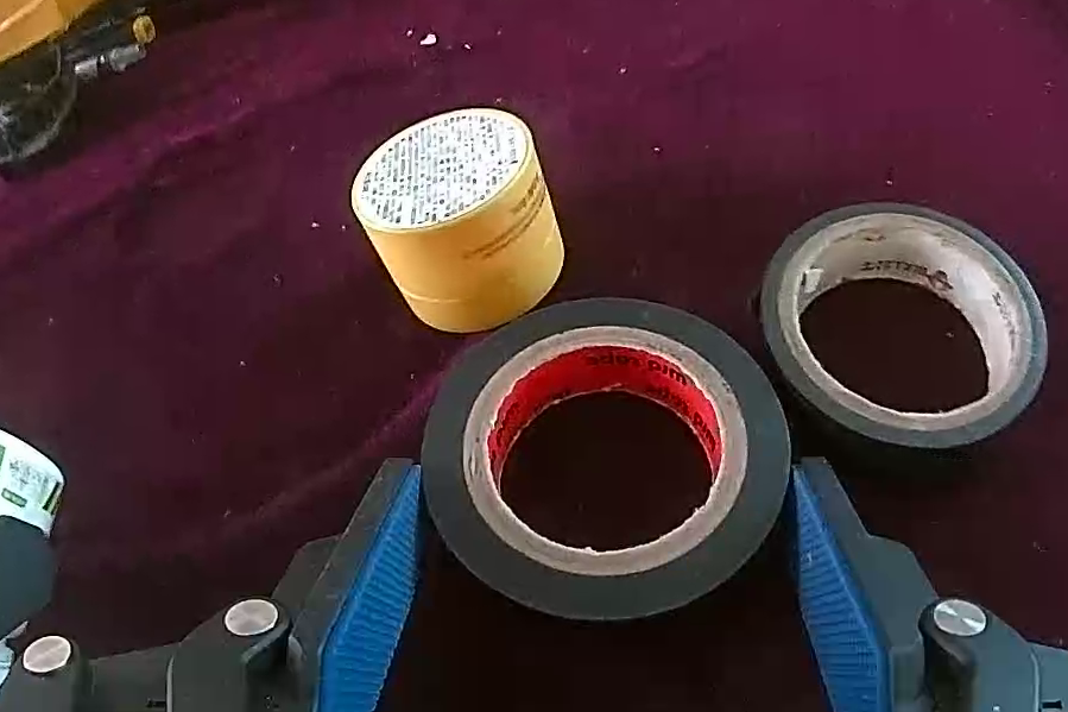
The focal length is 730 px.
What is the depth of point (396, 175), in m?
0.153
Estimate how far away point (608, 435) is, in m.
0.142
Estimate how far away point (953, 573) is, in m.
0.115
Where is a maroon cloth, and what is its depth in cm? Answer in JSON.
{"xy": [753, 95], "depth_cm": 20.7}
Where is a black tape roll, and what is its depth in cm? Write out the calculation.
Position in the image: (653, 352)
Opposite edges: (422, 460), (789, 460)
Size in the image = 789 - 422 = 367 px
Physical size ≈ 6.1 cm
Distance from the camera = focal length × physical size / size in the image = 730 × 6.1 / 367 = 12.1 cm
